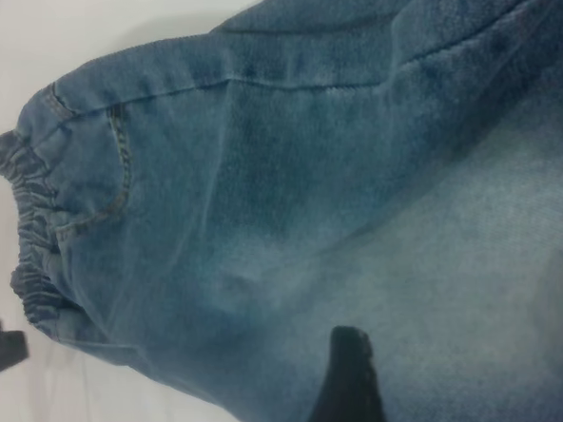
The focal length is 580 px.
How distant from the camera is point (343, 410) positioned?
90mm

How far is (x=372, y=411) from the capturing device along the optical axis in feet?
0.296

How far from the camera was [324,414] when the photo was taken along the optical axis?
89mm

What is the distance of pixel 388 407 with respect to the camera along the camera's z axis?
20.7 cm
